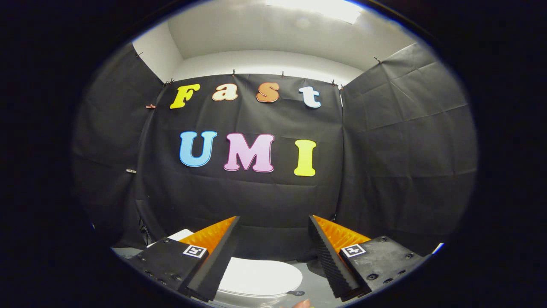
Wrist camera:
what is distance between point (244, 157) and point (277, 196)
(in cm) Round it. 41 cm
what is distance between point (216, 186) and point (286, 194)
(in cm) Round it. 53 cm
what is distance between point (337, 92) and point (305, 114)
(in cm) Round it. 52 cm
